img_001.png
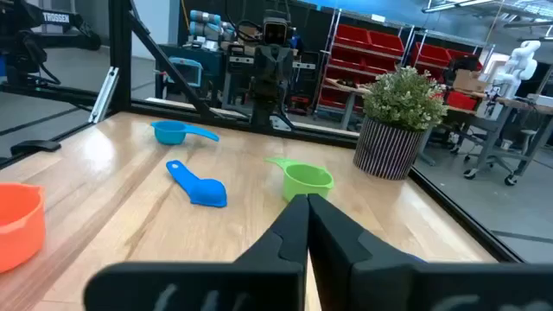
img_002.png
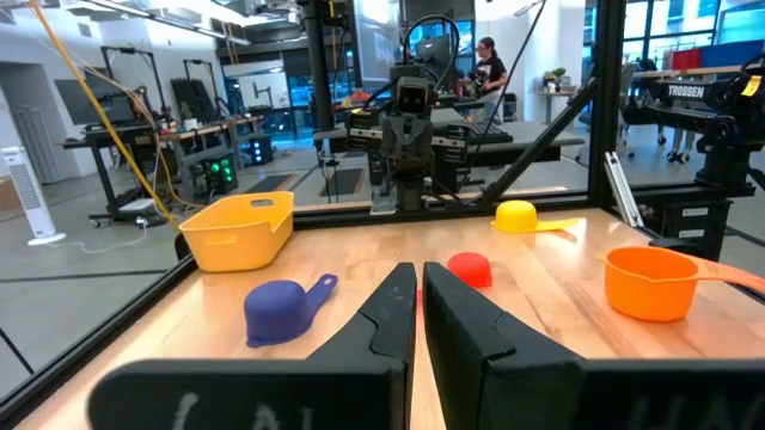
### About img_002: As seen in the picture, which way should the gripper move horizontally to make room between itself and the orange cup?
Left

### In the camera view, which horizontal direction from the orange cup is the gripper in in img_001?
Right

